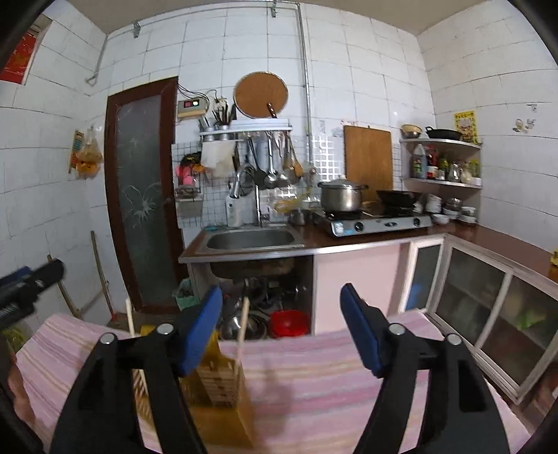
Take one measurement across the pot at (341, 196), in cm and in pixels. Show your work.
Actual size: about 22.7 cm
Edges: (321, 193), (362, 193)
Size in the image = 362 - 321 = 41 px
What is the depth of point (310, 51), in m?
1.21
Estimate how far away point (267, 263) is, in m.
1.01
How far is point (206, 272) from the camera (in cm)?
111.3
